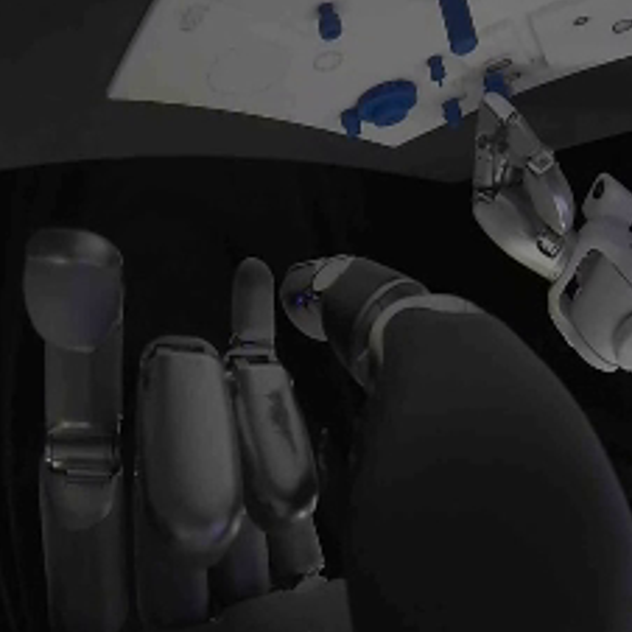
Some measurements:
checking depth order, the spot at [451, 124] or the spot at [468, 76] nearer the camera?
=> the spot at [468, 76]
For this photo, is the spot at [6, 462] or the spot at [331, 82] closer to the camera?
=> the spot at [331, 82]
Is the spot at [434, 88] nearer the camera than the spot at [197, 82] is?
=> no
